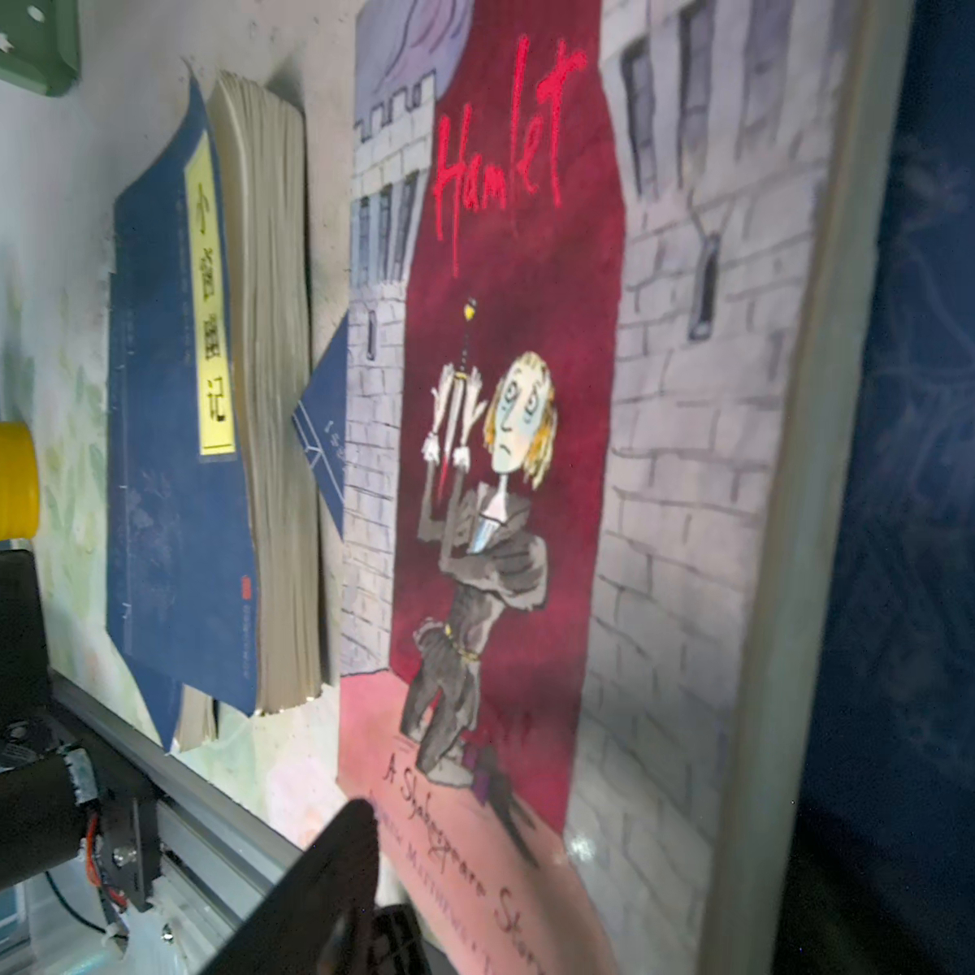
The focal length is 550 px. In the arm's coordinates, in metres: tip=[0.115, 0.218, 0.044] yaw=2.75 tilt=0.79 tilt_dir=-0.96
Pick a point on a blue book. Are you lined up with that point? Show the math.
Blue book: at (179, 536)
Going straight down, the gripper lands at: (547, 824)
Gap right in the image ≈ -0.181 m
Gap up in the image ≈ 0.034 m
Image right, in the arm's axes = (cos(yaw), sin(yaw)) = (cos(2.75), sin(2.75)) = (-0.924, 0.382)
Image up, in the arm's axes = (-sin(yaw), cos(yaw)) = (-0.382, -0.924)
Move = gap right · image right + gap up · image up = -0.181 · (-0.924, 0.382) + 0.034 · (-0.382, -0.924) = (0.154, -0.101) m
Target = tip + move = (0.115, 0.218) + (0.154, -0.101) = (0.269, 0.117) m
Distance to move = √(0.154² + (-0.101)²) = 0.184 m
Lined up (within 0.02 m)? 0.184 ≥ 0.02, so no
